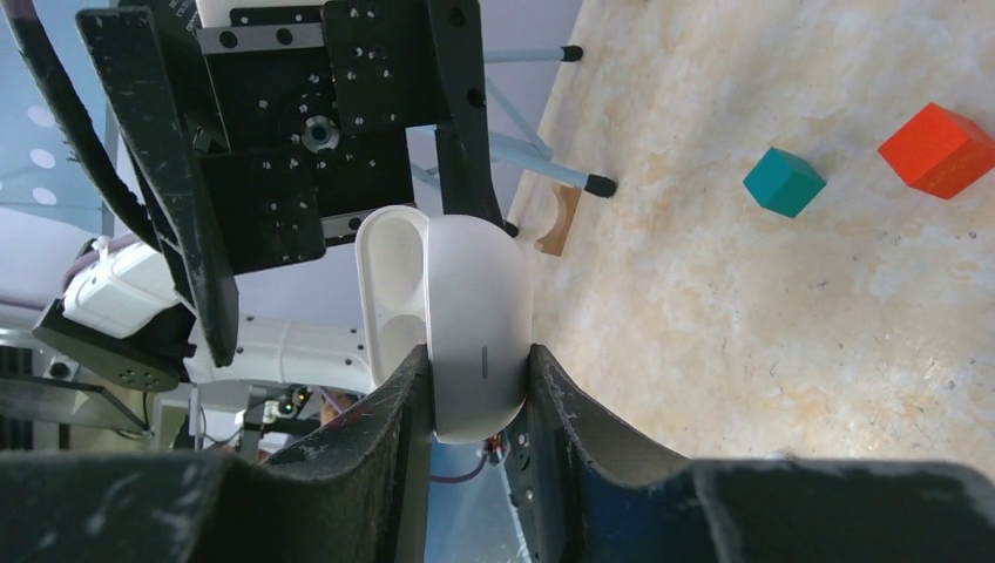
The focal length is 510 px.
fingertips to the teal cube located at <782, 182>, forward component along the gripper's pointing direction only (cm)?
13.1 centimetres
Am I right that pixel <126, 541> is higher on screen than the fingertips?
No
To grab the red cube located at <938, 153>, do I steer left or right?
Right
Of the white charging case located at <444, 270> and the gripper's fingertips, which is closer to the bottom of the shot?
The gripper's fingertips
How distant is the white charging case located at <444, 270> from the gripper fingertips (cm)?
4.1 centimetres
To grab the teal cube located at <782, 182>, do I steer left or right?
Right
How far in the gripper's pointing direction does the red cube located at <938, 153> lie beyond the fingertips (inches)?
3.3 inches
